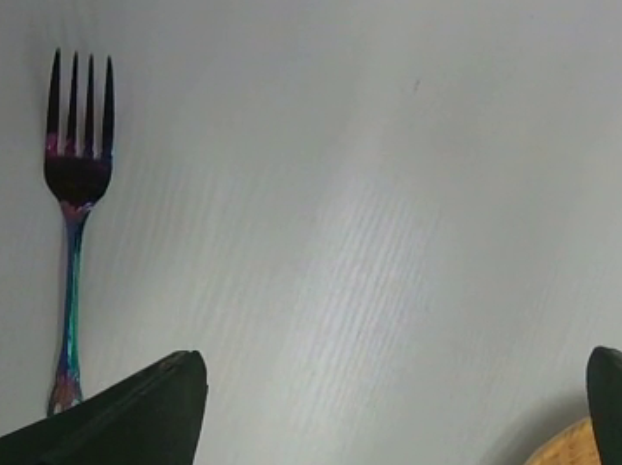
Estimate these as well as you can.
Query: Where would you grab the fork @ (77, 169), its left or right side, to pull it in toward the middle of the image?
Result: Right.
Query: To slide the fork @ (77, 169) to the horizontal centre of the photo, which way should it move, right or left?
Result: Right.
